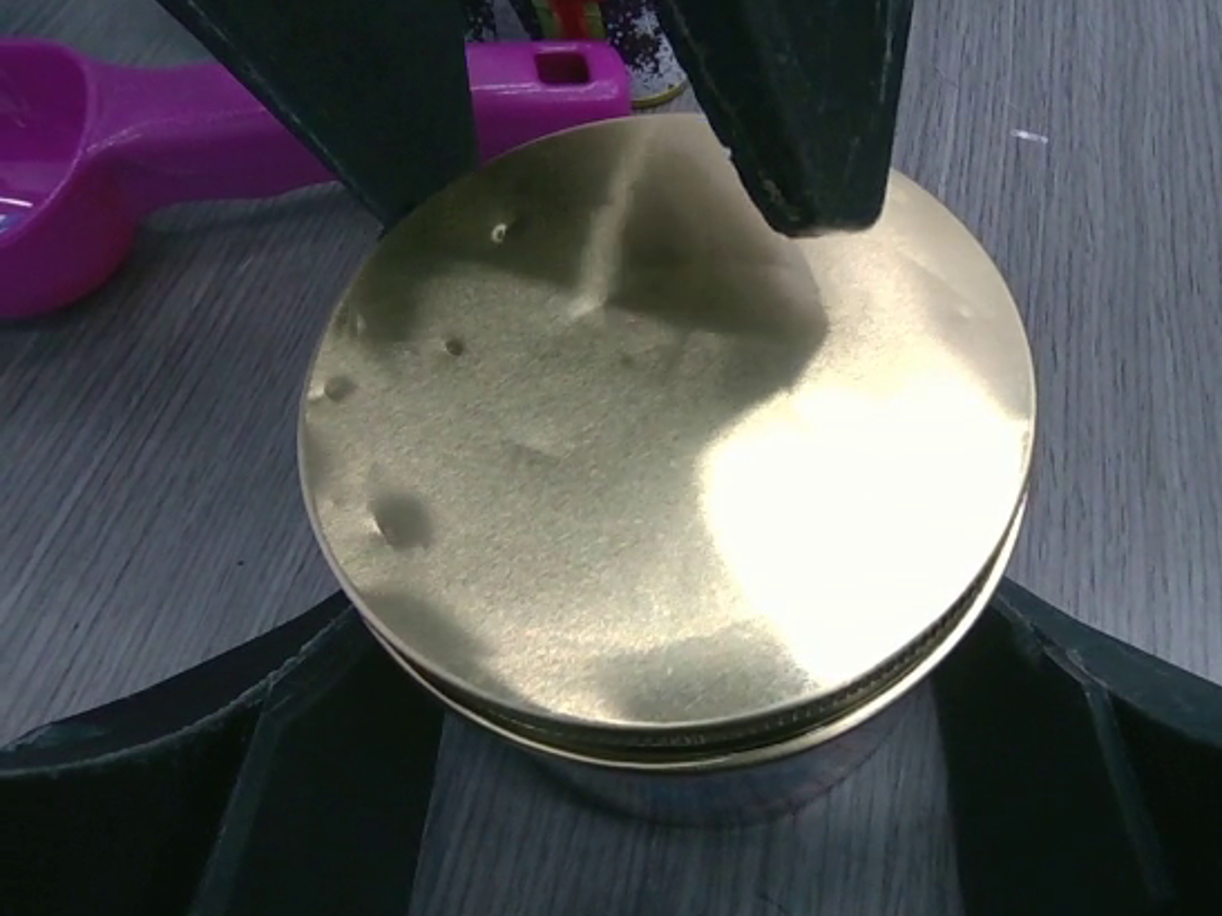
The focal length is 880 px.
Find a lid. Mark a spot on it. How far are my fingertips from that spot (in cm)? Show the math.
Where the fingertips would meet: pixel (697, 570), depth ~ 14.9 cm
Lid: pixel (673, 414), depth ~ 9.2 cm
Ahead = object depth - fingertip depth = 9.2 - 14.9 = -5.7 cm
Right of the fingertips ~ -0.1 cm
Down from the fingertips ~ -2.3 cm
Distance = sqrt(ahead**2 + right**2 + down**2) = sqrt((-5.7)**2 + (-0.1)**2 + (-2.3)**2) = 6.1 cm
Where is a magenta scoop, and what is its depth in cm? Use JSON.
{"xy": [101, 168], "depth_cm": 17.7}
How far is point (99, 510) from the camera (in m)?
0.178
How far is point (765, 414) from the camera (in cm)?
9.2
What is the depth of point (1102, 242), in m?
0.191
